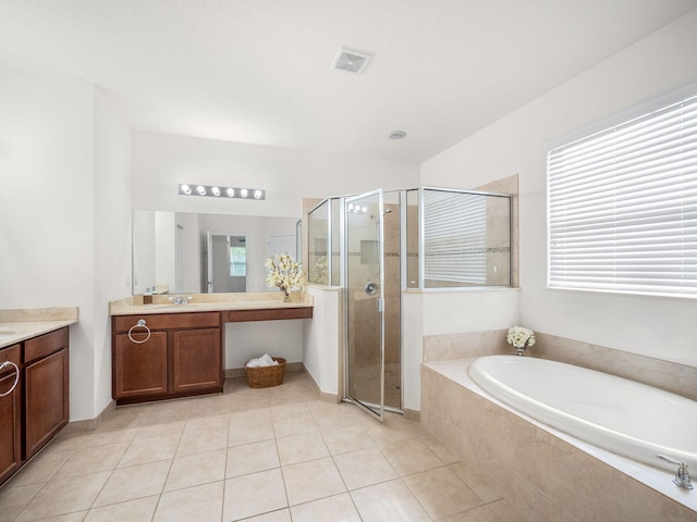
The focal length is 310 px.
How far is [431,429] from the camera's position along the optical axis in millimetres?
2311

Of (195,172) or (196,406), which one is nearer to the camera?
(196,406)

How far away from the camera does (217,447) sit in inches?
84.2

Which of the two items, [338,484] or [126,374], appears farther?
[126,374]

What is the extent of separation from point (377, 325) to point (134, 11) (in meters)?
2.55

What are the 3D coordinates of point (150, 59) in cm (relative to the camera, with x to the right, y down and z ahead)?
(-132, -135, 209)

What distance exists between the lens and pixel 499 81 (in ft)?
7.65

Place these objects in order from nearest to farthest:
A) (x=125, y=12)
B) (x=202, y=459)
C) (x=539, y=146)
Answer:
(x=125, y=12), (x=202, y=459), (x=539, y=146)

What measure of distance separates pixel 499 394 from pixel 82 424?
296 cm

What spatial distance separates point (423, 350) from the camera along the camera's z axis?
2473mm

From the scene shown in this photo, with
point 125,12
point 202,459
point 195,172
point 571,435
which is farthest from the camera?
point 195,172

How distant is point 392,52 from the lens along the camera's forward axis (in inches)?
79.7

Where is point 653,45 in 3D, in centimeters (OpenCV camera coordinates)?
(182, -129, 186)

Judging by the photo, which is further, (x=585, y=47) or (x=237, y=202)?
(x=237, y=202)

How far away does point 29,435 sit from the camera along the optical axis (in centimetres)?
187

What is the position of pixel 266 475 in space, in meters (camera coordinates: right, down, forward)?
(-0.49, 1.28, 1.85)

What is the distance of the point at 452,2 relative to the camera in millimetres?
1646

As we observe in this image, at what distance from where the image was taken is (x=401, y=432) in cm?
233

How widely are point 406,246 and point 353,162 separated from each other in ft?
5.49

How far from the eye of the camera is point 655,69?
186 cm

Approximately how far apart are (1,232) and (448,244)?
135 inches

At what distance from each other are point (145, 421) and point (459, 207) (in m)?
3.23

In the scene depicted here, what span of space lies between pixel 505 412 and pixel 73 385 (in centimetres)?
298
